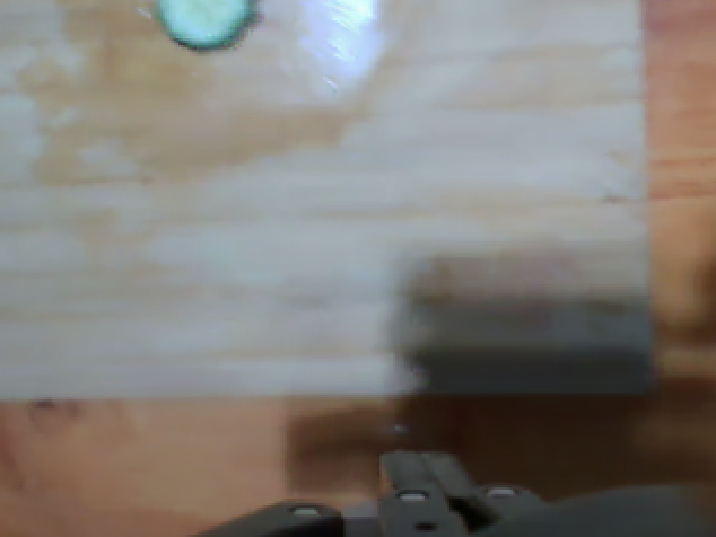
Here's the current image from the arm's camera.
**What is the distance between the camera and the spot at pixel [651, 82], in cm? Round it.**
41

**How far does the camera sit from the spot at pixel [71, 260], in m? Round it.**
0.42

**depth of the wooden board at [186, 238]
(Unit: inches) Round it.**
16

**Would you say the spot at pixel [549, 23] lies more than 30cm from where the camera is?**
Yes

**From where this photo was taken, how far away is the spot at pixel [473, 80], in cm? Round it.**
40

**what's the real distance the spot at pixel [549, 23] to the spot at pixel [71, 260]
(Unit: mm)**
214

